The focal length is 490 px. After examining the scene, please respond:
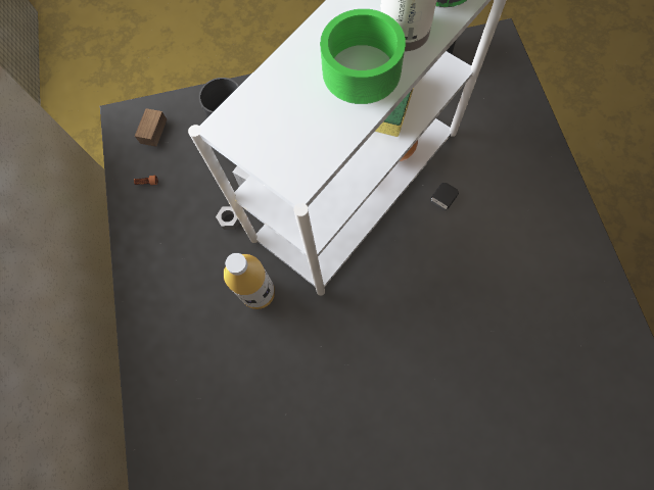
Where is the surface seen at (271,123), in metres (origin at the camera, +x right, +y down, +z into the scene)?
(-0.064, -0.141, 0.562)

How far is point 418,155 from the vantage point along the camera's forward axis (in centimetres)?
94.1

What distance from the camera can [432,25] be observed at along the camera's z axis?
0.598m

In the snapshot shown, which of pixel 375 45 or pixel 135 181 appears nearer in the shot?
pixel 375 45

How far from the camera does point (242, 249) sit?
907mm

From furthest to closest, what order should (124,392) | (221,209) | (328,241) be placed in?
(221,209), (124,392), (328,241)

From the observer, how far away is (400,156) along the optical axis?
2.431 ft

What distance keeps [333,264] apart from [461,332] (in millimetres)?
250

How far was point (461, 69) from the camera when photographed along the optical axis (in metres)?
0.788

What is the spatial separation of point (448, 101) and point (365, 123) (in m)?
0.275

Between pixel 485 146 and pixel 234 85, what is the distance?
49.8 cm

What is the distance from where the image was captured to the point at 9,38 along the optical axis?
6.058ft

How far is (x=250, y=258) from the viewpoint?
751 millimetres

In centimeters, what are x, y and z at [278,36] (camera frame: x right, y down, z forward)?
(-20.2, -86.9, 202.9)

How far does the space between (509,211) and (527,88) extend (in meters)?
0.280

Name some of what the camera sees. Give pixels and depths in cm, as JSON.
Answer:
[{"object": "nut", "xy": [222, 215], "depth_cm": 91.6}, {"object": "bottle", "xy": [248, 281], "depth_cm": 73.8}, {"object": "plug", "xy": [445, 196], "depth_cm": 91.1}]

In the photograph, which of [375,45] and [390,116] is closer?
[375,45]

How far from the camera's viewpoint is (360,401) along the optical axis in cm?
80.9
